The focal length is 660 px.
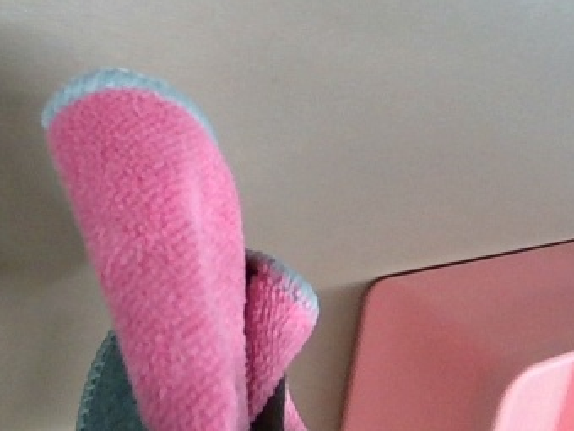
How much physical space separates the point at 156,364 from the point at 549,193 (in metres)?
0.353

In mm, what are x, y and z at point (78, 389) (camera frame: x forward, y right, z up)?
(278, -87, -72)

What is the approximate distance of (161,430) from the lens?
0.110 metres

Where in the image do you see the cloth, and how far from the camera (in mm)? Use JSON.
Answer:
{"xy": [174, 296], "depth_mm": 113}

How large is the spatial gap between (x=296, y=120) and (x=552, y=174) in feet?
0.658

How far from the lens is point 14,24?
0.681 ft

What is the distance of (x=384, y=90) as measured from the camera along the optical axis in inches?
11.95

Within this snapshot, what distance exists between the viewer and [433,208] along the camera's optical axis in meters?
0.356

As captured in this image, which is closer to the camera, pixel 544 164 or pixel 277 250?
pixel 277 250

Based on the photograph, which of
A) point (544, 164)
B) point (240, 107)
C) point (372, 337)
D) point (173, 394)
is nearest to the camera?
point (173, 394)

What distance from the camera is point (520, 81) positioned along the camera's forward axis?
0.354 metres

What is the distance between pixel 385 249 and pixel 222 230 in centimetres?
22.9

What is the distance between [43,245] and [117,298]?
145mm

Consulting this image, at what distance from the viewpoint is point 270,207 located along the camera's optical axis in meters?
0.296

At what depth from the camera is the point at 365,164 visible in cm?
31.6

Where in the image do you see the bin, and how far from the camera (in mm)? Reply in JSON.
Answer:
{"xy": [554, 389], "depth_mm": 504}

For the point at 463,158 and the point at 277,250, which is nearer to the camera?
the point at 277,250

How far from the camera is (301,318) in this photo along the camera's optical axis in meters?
0.151

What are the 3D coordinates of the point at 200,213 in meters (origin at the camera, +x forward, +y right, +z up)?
(0.119, -0.016, 0.000)
